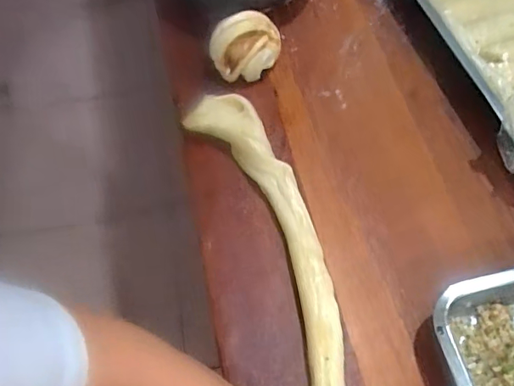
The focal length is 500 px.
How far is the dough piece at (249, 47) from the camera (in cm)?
63.3
